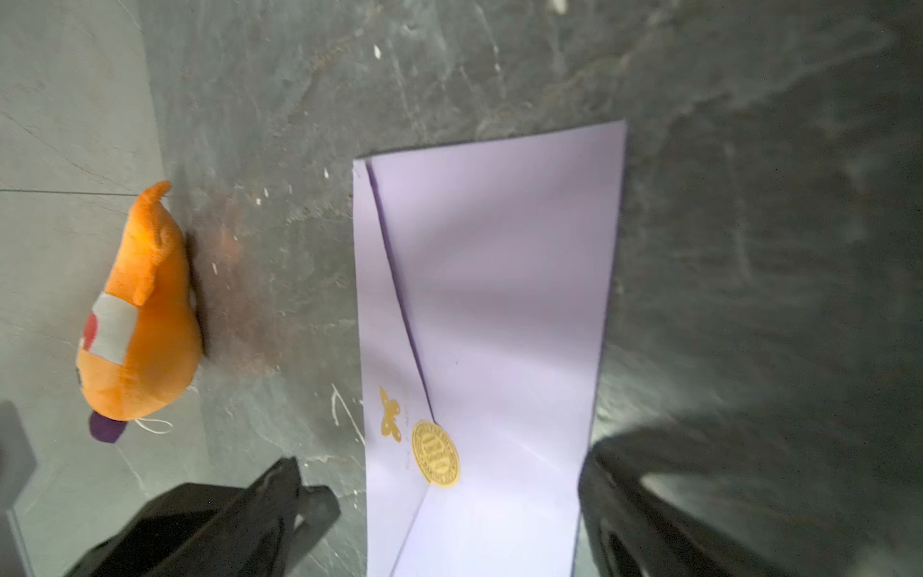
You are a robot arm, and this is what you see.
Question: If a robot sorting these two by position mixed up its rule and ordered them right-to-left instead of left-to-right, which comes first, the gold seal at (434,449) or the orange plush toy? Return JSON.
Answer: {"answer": "the gold seal"}

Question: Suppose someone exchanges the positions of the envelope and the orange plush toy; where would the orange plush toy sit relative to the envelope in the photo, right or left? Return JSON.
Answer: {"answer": "right"}

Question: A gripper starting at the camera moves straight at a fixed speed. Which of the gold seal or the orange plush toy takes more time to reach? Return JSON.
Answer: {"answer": "the orange plush toy"}

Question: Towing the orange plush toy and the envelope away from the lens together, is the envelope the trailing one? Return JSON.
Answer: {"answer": "yes"}

